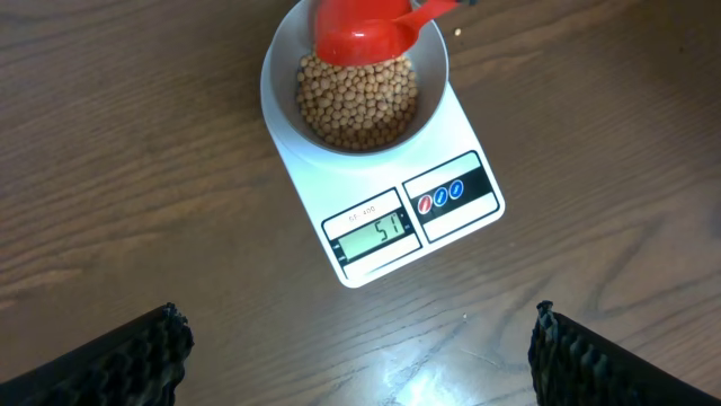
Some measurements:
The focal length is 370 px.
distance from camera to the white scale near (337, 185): 29.4 cm.
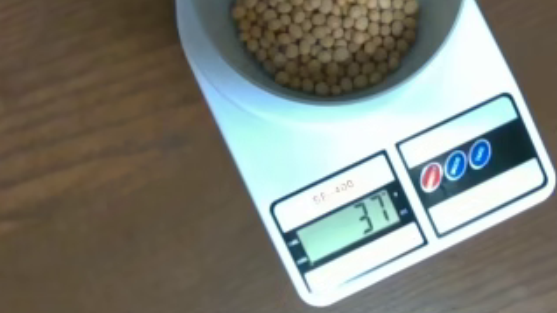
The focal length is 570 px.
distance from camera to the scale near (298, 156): 29.5 cm.
